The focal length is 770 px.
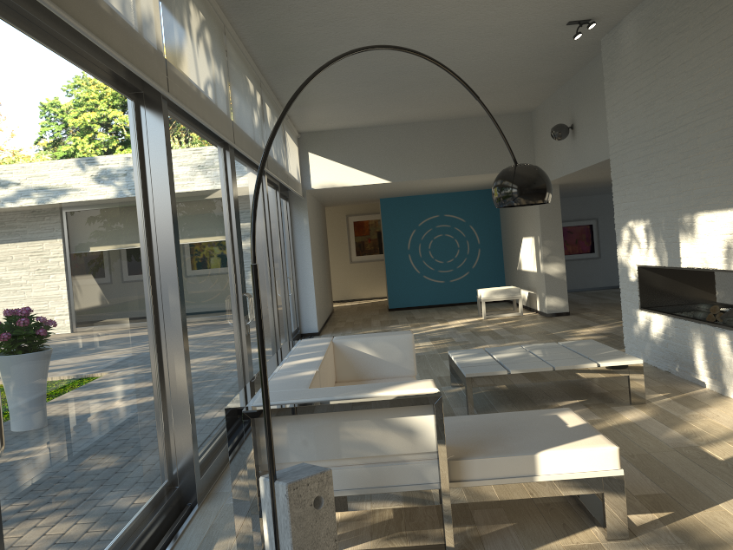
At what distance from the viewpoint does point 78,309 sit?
2.86 m

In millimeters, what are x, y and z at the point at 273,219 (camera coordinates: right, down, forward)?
(-1094, -648, 9020)

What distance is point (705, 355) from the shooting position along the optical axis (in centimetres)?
569

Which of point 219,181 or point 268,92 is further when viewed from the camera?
point 268,92

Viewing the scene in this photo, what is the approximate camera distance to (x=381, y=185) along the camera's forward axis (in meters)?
11.8

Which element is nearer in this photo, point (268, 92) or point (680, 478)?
point (680, 478)

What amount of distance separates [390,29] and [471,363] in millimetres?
2863

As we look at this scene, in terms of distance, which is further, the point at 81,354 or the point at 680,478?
the point at 680,478

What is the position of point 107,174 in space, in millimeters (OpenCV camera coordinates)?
(-1125, -436, 3314)

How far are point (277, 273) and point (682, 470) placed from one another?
228 inches

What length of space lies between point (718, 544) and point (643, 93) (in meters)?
4.43

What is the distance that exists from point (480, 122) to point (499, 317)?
9.83 feet

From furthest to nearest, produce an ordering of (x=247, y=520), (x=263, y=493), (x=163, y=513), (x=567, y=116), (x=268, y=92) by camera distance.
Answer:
1. (x=567, y=116)
2. (x=268, y=92)
3. (x=163, y=513)
4. (x=247, y=520)
5. (x=263, y=493)

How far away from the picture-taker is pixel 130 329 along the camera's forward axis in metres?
3.45

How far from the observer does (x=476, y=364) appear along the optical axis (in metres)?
5.73

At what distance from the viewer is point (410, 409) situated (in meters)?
3.04

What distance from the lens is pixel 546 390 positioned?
6097mm

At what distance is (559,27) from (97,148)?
4935mm

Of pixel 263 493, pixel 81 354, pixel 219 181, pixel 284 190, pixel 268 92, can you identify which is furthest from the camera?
pixel 284 190

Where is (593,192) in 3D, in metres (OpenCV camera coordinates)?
(4.29, -1.57, 14.64)

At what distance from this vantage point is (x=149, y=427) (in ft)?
11.9

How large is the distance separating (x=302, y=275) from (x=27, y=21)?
8.97 meters

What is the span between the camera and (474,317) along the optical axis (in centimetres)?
1233
